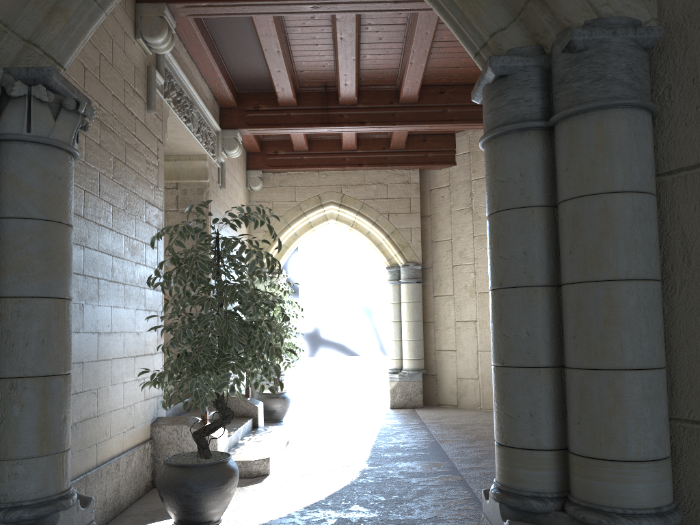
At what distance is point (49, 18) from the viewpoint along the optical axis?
183cm

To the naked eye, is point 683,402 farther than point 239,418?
No

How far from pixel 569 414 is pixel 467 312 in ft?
18.3

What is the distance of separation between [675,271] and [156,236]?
7.70ft

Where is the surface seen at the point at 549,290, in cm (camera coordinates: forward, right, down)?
(174, 57, 0)

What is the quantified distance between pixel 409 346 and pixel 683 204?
5.79 meters

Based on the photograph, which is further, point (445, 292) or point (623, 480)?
point (445, 292)

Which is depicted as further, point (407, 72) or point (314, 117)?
point (314, 117)

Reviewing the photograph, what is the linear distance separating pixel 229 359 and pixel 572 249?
1805 mm

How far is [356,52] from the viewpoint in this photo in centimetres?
484

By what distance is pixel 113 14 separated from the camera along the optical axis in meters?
3.31

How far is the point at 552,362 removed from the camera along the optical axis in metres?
1.72

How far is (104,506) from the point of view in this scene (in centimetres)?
300

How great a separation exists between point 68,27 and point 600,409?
191 centimetres

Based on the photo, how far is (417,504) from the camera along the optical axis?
3.26 metres

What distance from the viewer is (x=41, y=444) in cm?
176

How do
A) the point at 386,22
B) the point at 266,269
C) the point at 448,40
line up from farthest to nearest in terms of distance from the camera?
the point at 266,269 → the point at 448,40 → the point at 386,22

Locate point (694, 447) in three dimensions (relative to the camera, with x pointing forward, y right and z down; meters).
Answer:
(1.61, 0.92, 0.42)

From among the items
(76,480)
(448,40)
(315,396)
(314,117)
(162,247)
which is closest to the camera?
(76,480)

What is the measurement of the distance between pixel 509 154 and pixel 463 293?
554 cm

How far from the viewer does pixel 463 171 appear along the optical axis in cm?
731

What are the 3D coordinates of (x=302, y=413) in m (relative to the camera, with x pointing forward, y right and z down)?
(7.02, -0.55, 1.43)

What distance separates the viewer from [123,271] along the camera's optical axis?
3.37 metres
